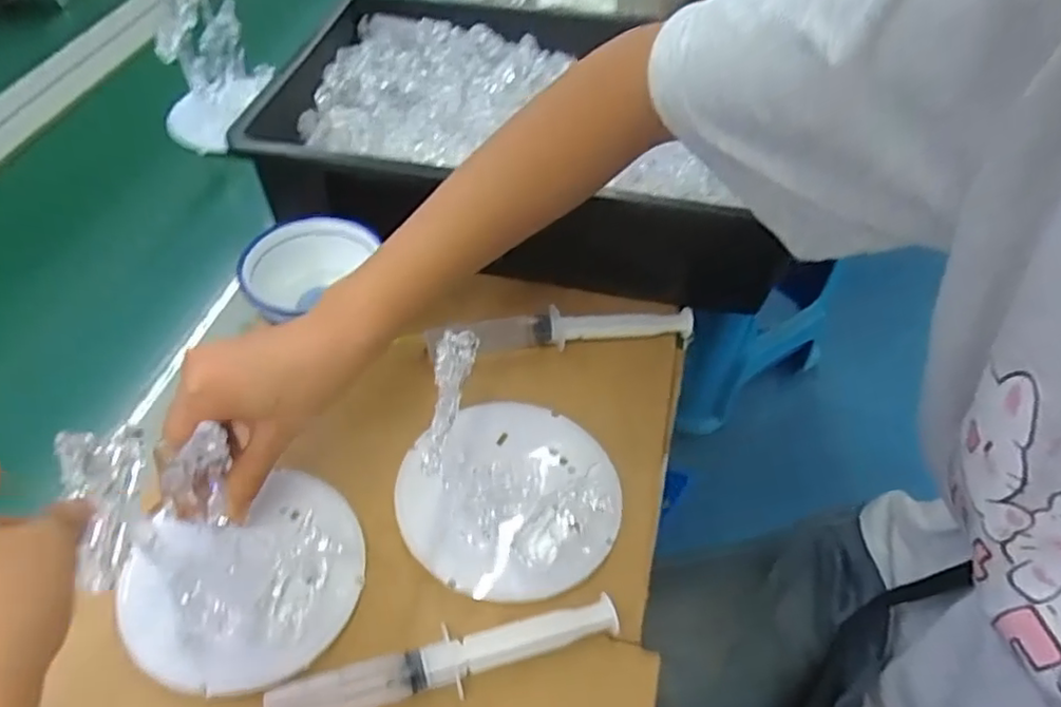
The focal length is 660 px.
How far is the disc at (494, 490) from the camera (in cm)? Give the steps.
Edges: (394, 503), (623, 503)
Actual size ≈ 13.5 cm
Size in pixels = 623 - 394 = 229 px
Depth = focal length · actual size / size in pixels = 660 · 13.5 / 229 = 38.9 cm
